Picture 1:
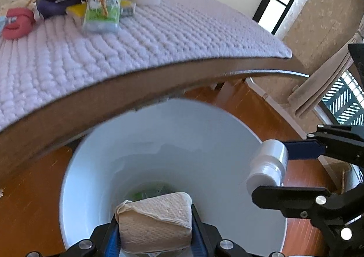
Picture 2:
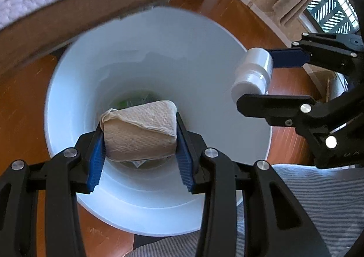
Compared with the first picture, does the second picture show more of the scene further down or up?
Down
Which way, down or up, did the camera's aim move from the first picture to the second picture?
Down
